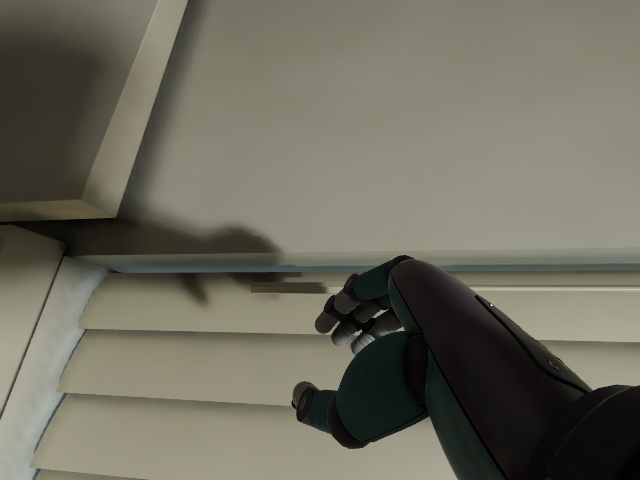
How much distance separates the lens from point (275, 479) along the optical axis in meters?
0.283

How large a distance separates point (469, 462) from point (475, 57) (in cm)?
53.9

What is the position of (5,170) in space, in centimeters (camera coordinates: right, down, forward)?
(-40.2, -8.9, 33.4)

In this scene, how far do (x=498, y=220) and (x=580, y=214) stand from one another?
3.60 inches

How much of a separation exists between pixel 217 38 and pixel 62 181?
40.1 cm

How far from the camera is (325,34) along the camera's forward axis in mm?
482

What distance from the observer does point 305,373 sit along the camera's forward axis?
1.052 ft

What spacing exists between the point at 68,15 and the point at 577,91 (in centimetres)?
82.6

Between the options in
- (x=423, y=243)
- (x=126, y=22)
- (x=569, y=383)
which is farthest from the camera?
(x=126, y=22)

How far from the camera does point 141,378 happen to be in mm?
341

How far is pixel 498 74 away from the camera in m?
0.399

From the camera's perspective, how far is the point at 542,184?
1.077 feet

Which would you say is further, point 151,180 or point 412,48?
point 412,48

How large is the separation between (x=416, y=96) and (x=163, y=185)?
0.414 metres

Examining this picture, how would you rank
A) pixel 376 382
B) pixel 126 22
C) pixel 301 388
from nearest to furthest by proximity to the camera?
1. pixel 376 382
2. pixel 301 388
3. pixel 126 22

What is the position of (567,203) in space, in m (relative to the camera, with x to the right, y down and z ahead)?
(0.299, -0.044, 0.316)

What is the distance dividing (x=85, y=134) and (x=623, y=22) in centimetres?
80.4

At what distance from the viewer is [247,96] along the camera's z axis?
44.9cm

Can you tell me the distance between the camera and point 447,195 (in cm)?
33.9

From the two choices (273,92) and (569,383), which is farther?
(273,92)

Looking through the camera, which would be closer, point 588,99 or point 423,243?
point 423,243

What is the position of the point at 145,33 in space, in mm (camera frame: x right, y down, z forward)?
(-271, -321, 406)

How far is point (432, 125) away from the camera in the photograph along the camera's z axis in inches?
14.99
